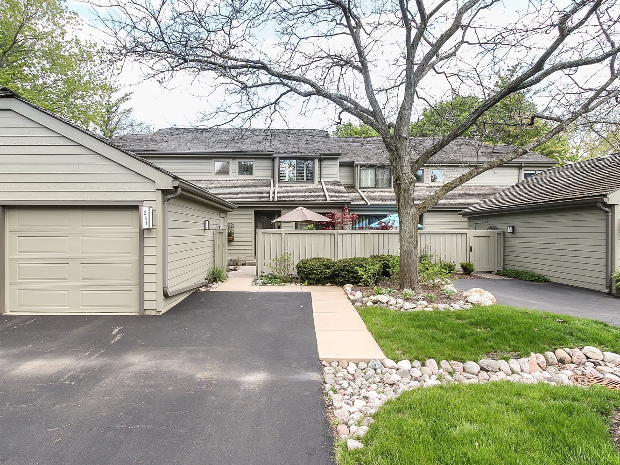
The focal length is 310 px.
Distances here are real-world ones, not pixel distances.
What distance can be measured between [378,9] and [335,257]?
22.3 ft

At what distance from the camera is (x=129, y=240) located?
5.77m

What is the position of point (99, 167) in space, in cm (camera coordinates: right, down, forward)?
(-404, -125, 565)

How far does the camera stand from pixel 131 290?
5.80m

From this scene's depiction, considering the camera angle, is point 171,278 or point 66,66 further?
point 66,66

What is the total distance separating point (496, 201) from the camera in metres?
13.8

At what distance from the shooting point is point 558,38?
6903mm

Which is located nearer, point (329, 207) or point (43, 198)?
point (43, 198)

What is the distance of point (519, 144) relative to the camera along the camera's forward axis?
44.8 ft

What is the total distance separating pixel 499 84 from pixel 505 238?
6453 mm

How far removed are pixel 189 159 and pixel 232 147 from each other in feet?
7.23

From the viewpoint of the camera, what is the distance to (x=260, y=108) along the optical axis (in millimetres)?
8317

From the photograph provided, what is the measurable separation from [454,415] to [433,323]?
2.72m

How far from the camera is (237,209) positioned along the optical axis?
13.8 metres

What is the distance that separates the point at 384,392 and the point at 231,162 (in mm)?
13881

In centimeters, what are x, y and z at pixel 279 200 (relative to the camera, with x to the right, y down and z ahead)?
(-141, -145, 1379)

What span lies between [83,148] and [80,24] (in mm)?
17801

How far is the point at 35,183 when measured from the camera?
555 cm

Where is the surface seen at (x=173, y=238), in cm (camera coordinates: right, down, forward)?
(-285, 12, 627)

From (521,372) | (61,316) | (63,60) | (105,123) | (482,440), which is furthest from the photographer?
(105,123)

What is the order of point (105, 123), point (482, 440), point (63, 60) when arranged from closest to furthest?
point (482, 440)
point (63, 60)
point (105, 123)

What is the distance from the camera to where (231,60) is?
7702mm

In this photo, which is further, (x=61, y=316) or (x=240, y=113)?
(x=240, y=113)
